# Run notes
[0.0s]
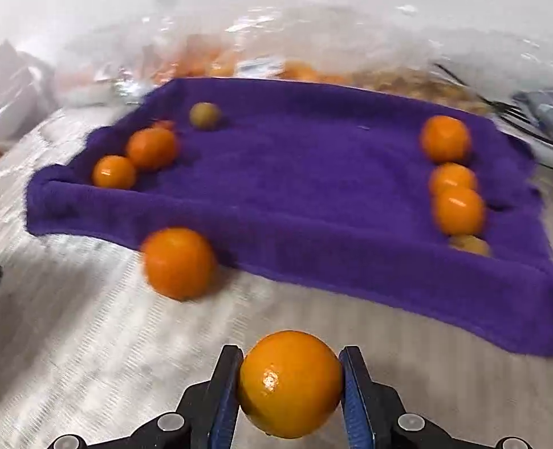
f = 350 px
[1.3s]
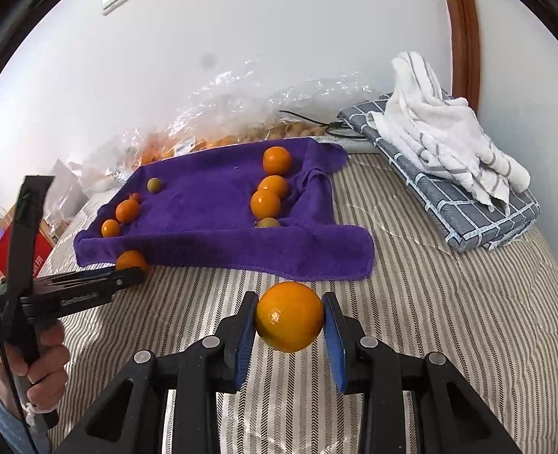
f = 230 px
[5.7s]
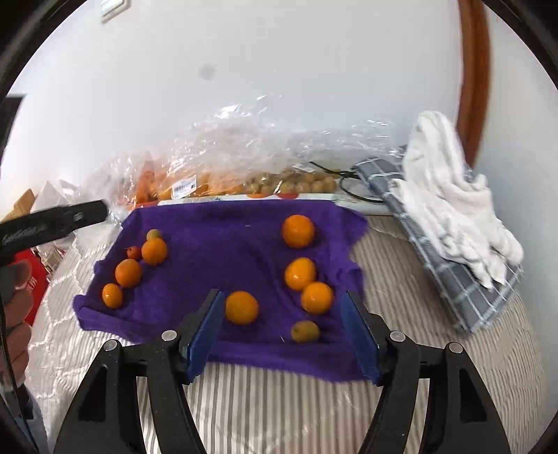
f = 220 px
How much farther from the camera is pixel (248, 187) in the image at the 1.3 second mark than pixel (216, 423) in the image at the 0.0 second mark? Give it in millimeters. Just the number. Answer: 228
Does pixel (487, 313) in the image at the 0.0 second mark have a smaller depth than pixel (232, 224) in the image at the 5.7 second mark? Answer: Yes
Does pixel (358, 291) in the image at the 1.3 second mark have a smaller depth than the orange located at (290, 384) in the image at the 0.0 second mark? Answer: No
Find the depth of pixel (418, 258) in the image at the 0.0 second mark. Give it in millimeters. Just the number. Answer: 158
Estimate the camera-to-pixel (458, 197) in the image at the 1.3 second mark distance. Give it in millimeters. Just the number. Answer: 196
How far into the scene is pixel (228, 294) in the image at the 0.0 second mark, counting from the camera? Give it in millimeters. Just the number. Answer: 186
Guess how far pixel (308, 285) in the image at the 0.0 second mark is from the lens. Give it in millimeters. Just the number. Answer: 187
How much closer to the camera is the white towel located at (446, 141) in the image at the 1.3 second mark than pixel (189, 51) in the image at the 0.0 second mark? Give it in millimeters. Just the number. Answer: 200
